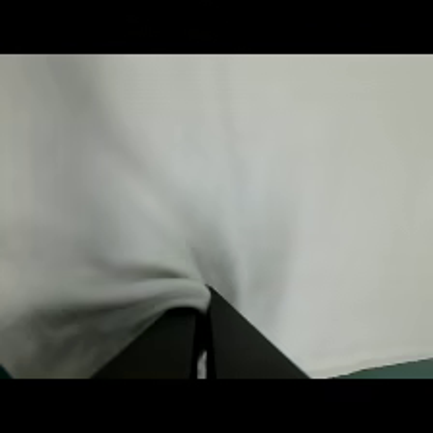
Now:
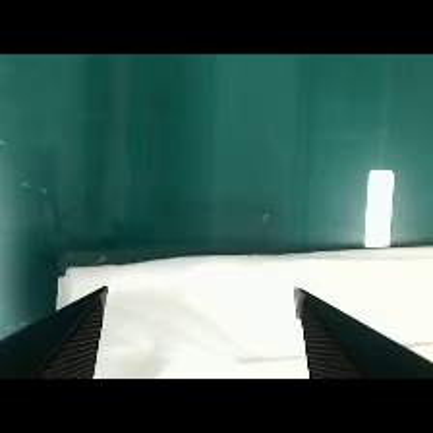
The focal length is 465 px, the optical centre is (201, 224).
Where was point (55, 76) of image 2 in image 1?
out of view
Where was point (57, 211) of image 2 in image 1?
out of view
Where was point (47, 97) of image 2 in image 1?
out of view
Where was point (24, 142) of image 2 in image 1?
out of view
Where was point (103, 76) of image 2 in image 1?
out of view
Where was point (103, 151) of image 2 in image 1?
out of view
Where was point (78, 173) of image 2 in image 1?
out of view
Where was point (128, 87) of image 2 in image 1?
out of view
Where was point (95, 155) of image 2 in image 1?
out of view
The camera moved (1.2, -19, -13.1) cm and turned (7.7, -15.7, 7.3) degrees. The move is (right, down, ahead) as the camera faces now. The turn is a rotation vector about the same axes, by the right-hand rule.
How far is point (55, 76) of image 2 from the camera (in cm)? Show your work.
In image 1: out of view, so can't triangulate
Depth ≈ 23.0 cm
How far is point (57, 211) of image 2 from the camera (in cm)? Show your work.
In image 1: out of view, so can't triangulate
Depth ≈ 23.4 cm
